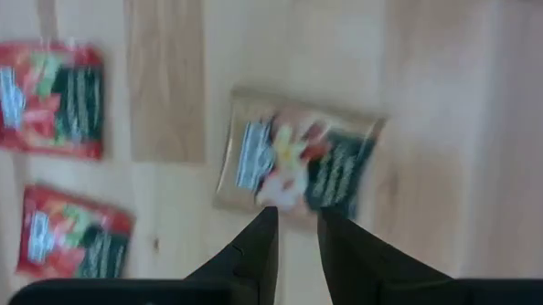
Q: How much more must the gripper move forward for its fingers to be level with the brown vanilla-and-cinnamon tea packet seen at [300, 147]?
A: Roughly 1.9 in
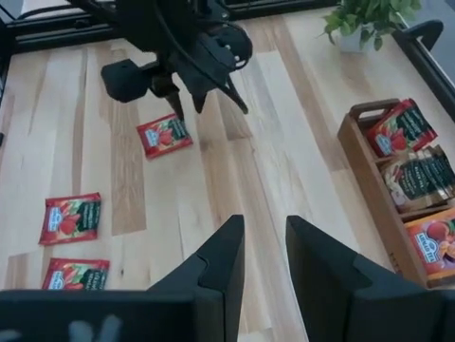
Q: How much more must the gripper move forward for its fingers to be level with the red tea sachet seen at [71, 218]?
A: Roughly 10.4 in
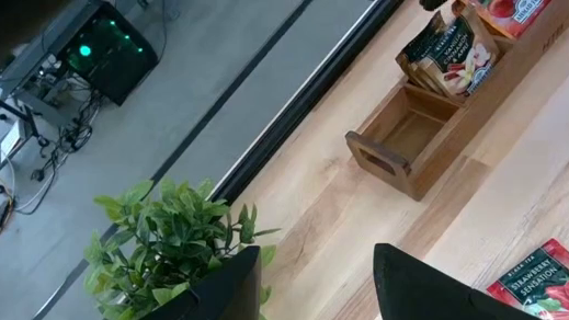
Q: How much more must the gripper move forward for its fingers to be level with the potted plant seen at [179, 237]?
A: Roughly 6.8 in
